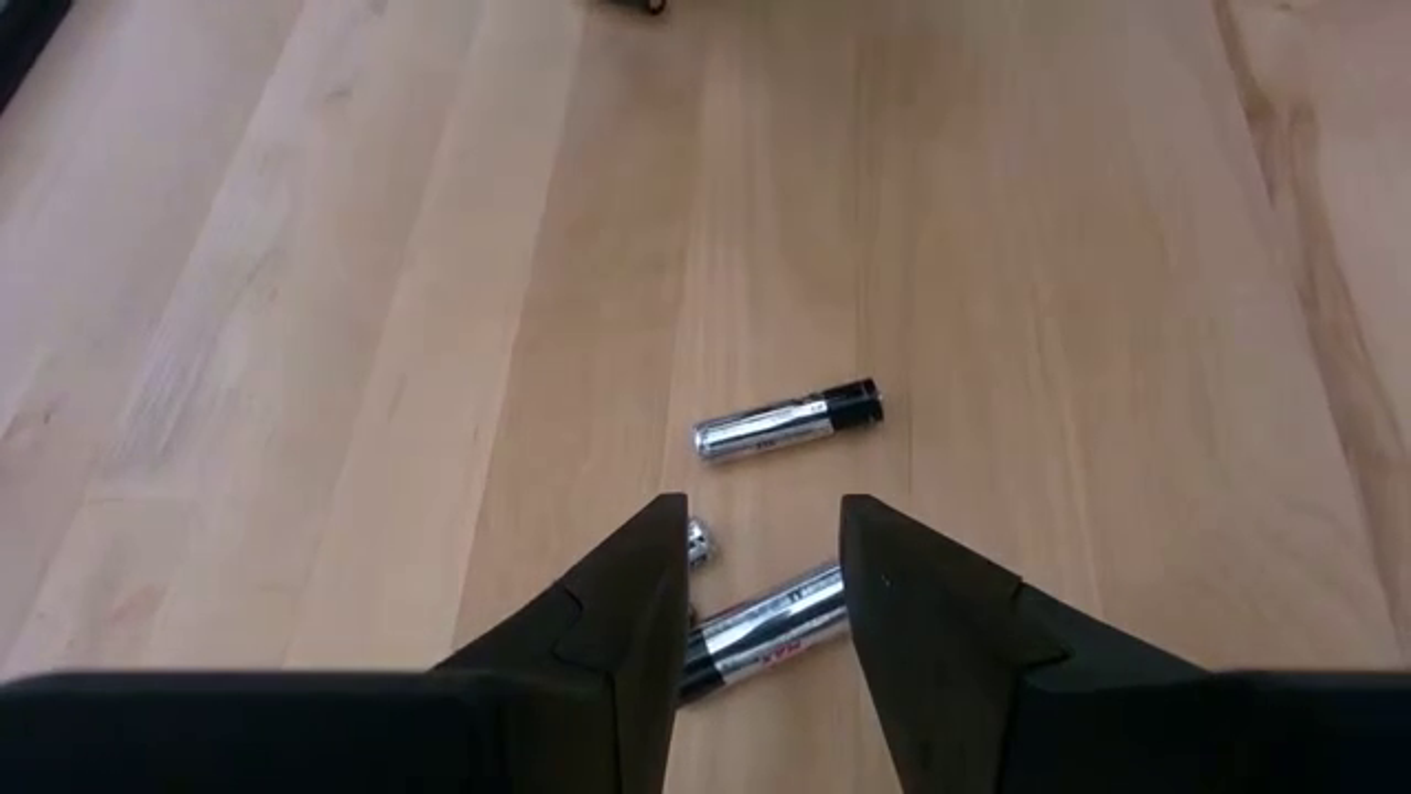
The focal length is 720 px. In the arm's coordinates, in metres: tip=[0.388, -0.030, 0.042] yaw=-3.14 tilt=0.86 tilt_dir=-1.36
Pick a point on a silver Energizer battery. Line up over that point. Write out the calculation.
Silver Energizer battery: at (757, 636)
Where the gripper would land: (810, 590)
Error right in the image ≈ -0.011 m
Error up in the image ≈ -0.009 m
Image right, in the arm's axes = (cos(yaw), sin(yaw)) = (cos(-3.14), sin(-3.14)) = (-1.000, -0.002)
Image up, in the arm's axes = (-sin(yaw), cos(yaw)) = (0.002, -1.000)
Move = error right * image right + error up * image up = -0.011 * (-1.000, -0.002) + (-0.009) * (0.002, -1.000) = (0.011, 0.009) m
New position = tip + move = (0.388, -0.030) + (0.011, 0.009) = (0.399, -0.021) m
Length of the move = sqrt(0.011^2 + 0.009^2) = 0.014 m
Lined up before the move (within 0.02 m)? 0.014 < 0.02, so yes
